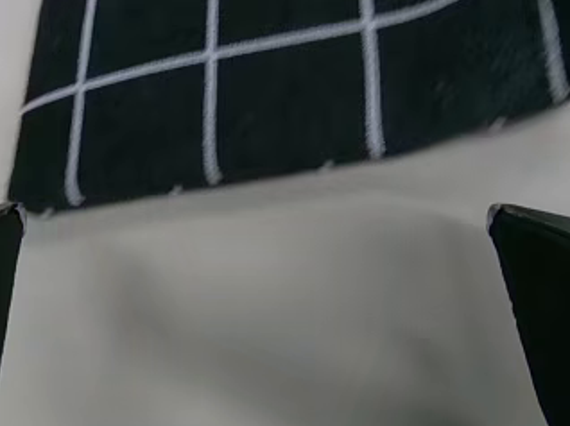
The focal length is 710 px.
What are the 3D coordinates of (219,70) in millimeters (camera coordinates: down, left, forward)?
(-29, 14, 145)

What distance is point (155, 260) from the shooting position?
5.65 inches

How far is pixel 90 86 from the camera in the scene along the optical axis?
155 mm

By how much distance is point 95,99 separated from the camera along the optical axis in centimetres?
15.3

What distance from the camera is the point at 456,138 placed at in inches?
5.19

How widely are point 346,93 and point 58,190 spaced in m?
0.065

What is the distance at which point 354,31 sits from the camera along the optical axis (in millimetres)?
138

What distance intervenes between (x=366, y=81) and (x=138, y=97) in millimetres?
49

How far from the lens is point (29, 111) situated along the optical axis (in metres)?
0.161

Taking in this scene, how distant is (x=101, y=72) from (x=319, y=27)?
0.051m

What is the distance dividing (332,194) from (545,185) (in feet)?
0.120

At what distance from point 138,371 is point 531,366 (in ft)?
0.232

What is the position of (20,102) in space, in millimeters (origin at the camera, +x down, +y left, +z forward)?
(-29, 70, 180)

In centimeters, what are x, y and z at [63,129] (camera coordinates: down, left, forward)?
(-1.9, 5.0, 15.4)

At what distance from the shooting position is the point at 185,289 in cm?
13.8

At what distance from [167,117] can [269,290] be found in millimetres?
43

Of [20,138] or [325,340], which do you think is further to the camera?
[20,138]

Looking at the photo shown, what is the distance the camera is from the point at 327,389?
0.393 ft

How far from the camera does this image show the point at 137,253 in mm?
146

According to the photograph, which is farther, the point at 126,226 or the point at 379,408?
the point at 126,226
